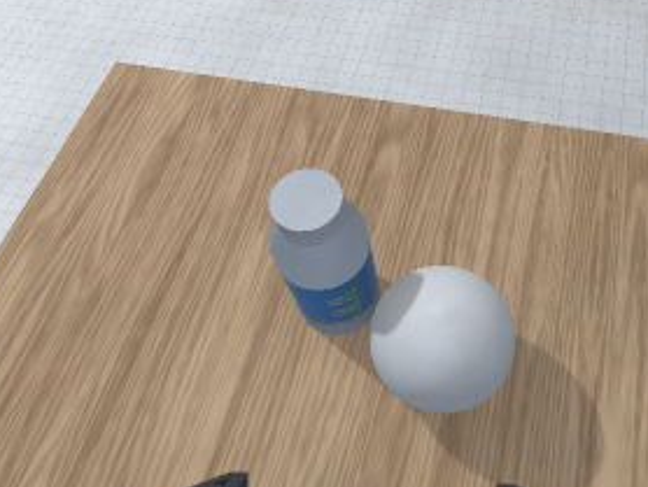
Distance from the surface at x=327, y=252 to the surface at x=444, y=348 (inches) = 2.4
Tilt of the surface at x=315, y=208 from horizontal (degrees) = 0
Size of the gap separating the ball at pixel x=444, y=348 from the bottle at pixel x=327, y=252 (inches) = 0.4
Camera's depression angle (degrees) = 60
